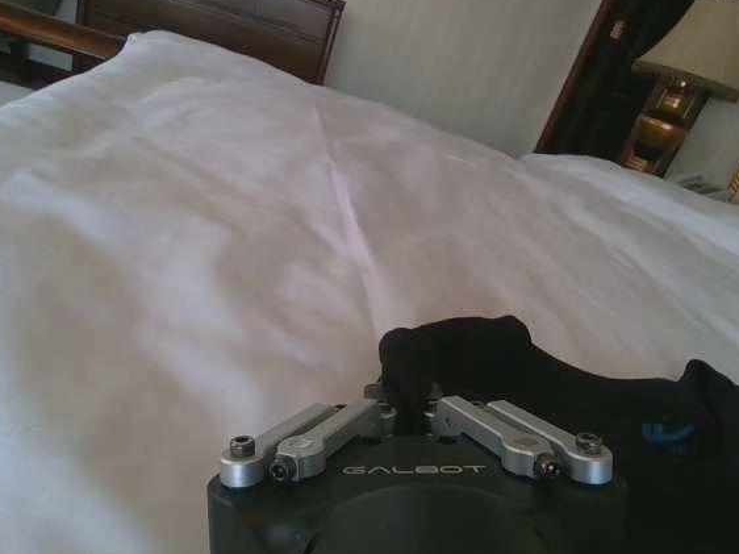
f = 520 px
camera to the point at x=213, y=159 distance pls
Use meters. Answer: approximately 0.452 meters
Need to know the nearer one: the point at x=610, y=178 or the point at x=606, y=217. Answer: the point at x=606, y=217
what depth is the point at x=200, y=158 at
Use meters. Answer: approximately 0.447 meters
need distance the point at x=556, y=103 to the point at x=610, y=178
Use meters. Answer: approximately 2.308 meters
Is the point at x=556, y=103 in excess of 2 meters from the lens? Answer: yes
